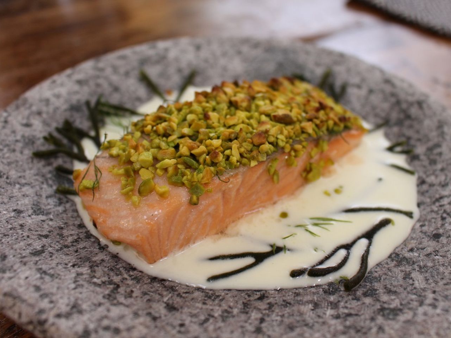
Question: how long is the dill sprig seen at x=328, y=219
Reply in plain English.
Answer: Approximately 1.8 centimeters.

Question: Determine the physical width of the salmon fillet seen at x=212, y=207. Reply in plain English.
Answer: Just about 5.3 centimeters.

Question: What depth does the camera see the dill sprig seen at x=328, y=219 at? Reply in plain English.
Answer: 25.5 centimeters from the camera.

